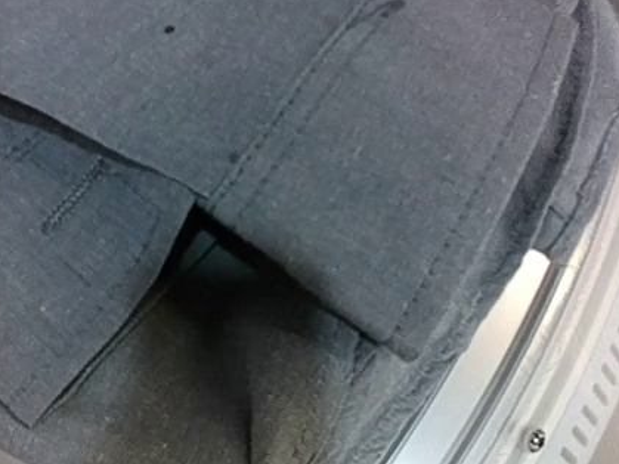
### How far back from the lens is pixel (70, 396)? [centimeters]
10.0 centimeters

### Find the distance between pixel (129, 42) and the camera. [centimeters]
11.3 centimeters

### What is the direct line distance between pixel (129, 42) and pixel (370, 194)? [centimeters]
7.0 centimeters

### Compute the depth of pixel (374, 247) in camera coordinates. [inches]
3.8 inches

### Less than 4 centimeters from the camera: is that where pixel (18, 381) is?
No

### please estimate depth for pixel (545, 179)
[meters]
0.121 meters

